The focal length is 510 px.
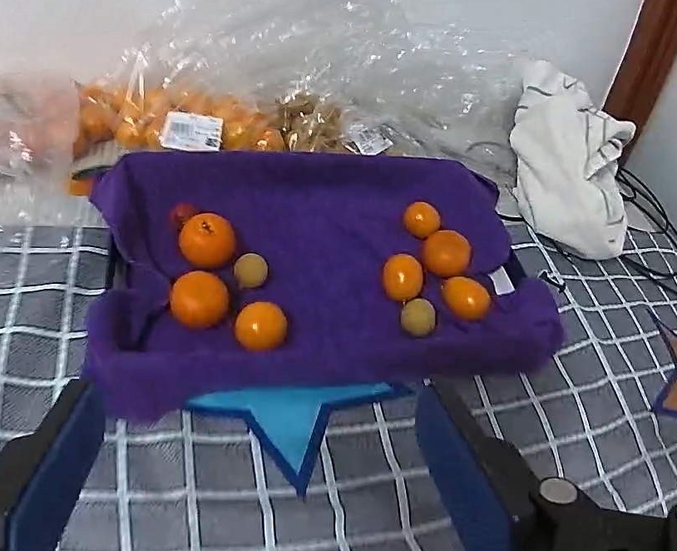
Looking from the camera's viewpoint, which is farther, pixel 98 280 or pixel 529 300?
pixel 529 300

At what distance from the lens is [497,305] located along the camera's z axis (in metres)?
0.416

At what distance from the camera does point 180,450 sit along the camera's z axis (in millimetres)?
286

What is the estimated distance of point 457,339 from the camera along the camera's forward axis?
1.147 ft

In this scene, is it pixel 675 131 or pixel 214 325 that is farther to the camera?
pixel 675 131

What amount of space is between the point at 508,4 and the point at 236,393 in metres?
0.556

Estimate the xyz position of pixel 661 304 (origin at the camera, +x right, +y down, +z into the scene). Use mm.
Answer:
(360, 35, 484)

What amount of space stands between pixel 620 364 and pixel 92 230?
0.470 meters

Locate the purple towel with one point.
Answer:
[319,343]

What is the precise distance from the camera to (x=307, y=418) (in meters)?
0.325

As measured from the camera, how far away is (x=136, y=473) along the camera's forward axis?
27.0cm

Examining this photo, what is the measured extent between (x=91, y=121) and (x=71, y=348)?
0.259 m

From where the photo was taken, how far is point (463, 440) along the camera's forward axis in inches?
3.65

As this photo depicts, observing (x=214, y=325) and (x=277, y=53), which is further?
(x=277, y=53)

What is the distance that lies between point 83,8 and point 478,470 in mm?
543

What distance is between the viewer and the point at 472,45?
0.514 m

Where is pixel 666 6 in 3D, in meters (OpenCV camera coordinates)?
(0.494, -0.371, 0.551)

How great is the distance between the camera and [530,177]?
510mm

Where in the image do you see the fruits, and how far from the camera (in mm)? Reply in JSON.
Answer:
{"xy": [207, 240], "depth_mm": 361}
